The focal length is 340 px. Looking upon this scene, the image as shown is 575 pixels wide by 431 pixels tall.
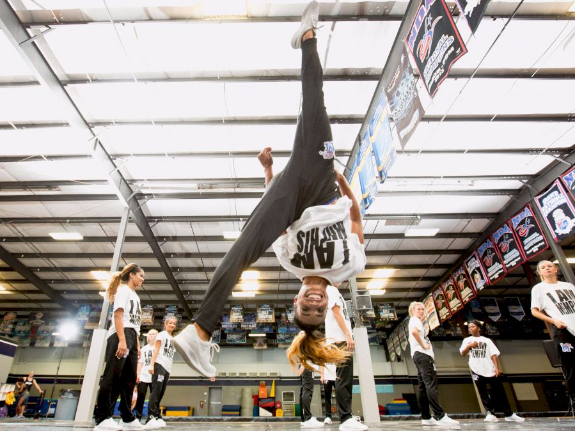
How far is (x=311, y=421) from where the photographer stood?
5.26 metres

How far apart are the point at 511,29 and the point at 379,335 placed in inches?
633

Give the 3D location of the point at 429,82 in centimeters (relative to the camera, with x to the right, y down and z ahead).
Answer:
(151, -144, 381)

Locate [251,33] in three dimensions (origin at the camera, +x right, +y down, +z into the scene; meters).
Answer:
(-0.61, -2.96, 5.48)

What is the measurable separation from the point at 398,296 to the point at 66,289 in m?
15.4

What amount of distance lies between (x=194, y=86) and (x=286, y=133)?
2175 mm

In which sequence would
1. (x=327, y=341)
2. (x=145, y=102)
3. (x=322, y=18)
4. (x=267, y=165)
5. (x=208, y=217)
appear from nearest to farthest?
(x=267, y=165) < (x=327, y=341) < (x=322, y=18) < (x=145, y=102) < (x=208, y=217)

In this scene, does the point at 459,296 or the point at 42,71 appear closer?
the point at 42,71

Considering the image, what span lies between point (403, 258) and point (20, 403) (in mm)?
14642

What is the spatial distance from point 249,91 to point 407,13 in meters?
2.89

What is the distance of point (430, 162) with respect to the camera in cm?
835

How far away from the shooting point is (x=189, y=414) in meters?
14.9

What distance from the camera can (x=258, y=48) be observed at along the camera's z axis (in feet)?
18.9

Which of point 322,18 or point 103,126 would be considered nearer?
point 322,18

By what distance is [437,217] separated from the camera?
34.5ft

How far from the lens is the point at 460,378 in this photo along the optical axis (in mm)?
16927

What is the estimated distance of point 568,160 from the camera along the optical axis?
8.26 m

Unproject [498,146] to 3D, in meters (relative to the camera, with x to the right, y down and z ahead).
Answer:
(4.73, -1.56, 8.11)

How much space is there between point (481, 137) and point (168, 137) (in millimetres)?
6857

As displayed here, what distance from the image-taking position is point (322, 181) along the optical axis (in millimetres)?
1930

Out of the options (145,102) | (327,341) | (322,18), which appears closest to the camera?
(327,341)

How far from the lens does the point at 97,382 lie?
6.73m
